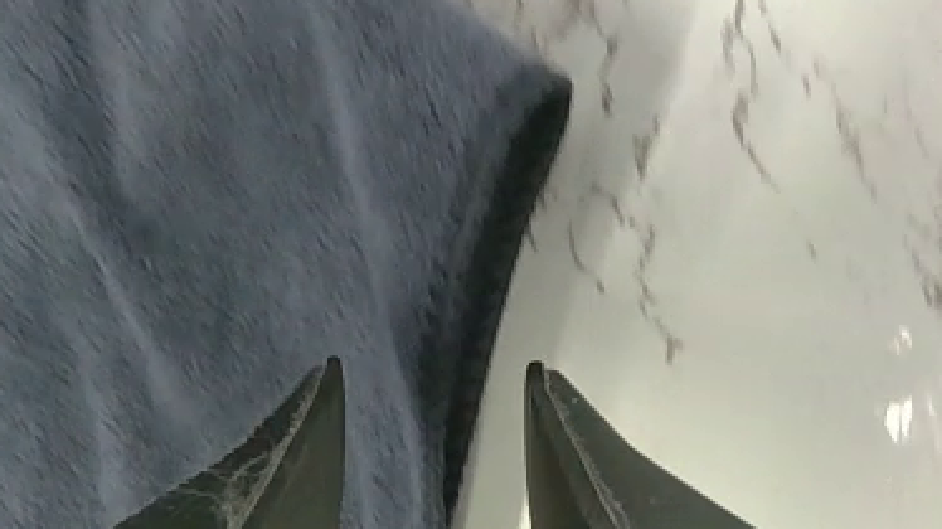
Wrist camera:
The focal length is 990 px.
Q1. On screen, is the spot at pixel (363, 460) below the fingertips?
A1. Yes.

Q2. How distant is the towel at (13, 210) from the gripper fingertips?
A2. Something like 0.098 metres.

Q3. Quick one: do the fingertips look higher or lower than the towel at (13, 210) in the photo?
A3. The fingertips are lower in the photo.

